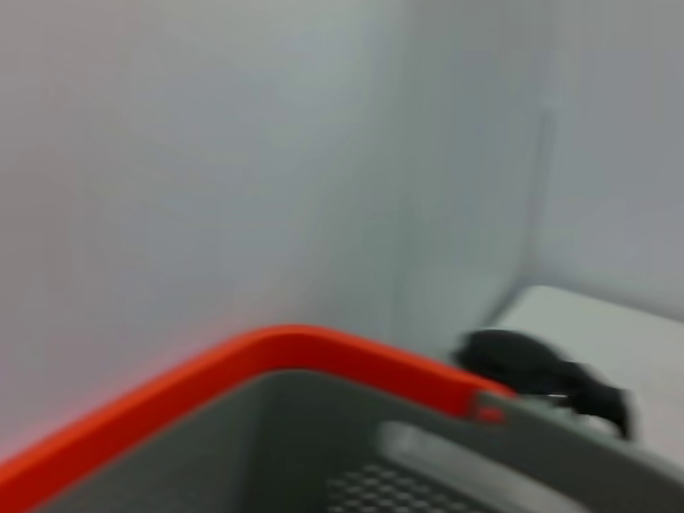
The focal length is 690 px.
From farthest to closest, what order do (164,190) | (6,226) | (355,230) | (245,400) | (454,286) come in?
1. (454,286)
2. (355,230)
3. (245,400)
4. (164,190)
5. (6,226)

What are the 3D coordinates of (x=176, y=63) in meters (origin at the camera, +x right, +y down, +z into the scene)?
(-0.072, -0.085, 0.303)

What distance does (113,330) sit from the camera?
12.23 inches

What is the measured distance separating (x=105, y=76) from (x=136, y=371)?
0.448ft

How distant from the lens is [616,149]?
29.47 inches

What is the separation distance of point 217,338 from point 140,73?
0.477 ft

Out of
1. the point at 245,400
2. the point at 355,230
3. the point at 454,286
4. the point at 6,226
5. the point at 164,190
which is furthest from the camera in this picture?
the point at 454,286

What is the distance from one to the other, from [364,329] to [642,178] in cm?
40.9

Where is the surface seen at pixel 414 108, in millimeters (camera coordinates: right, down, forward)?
(52, -106, 497)

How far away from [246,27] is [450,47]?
0.782ft

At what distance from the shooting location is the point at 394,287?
53.3 centimetres

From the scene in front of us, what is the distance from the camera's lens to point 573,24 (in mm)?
722

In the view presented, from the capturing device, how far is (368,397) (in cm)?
36.3

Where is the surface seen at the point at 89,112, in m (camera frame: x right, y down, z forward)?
(-0.099, -0.057, 0.273)

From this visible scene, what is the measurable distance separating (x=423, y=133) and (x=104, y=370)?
0.303 metres

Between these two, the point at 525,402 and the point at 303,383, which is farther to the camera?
the point at 303,383

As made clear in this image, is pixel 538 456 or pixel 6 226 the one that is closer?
pixel 6 226

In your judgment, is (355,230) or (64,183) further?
(355,230)

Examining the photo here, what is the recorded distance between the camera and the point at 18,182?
25.6 cm

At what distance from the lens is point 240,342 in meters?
0.361

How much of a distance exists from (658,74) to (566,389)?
391 millimetres

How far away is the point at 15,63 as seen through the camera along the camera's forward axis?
9.61 inches

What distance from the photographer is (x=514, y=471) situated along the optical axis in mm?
330
